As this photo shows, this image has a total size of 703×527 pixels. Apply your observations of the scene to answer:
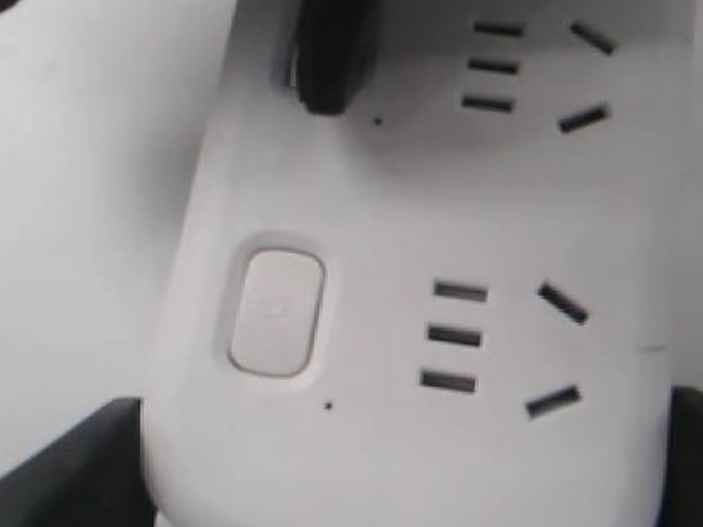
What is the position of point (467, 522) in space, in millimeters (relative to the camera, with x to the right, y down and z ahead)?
(15, 33, 105)

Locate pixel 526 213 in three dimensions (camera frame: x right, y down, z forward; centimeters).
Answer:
(2.5, -0.7, 11.7)

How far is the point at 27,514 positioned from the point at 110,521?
0.021 meters

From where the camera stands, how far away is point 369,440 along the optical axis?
10.8 cm

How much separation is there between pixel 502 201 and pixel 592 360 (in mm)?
25

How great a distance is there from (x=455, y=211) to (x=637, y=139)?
0.029m

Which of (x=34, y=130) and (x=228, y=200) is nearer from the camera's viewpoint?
(x=228, y=200)

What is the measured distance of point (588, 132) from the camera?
0.394 feet

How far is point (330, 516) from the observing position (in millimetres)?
106

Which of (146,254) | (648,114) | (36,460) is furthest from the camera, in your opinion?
(146,254)

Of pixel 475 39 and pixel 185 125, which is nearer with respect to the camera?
pixel 475 39

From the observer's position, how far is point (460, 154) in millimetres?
120

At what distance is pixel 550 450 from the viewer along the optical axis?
0.351 ft

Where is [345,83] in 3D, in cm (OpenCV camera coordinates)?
(-0.1, -2.4, 11.3)

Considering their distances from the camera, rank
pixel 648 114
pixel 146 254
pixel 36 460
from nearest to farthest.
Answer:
pixel 36 460 → pixel 648 114 → pixel 146 254

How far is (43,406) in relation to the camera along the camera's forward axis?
14.3 cm

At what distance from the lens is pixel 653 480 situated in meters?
0.106

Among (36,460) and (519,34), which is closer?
(36,460)

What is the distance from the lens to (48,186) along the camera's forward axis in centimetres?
15.4

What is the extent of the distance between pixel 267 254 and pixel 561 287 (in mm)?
41

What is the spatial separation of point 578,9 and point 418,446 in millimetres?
70

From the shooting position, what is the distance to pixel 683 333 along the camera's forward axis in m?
0.141
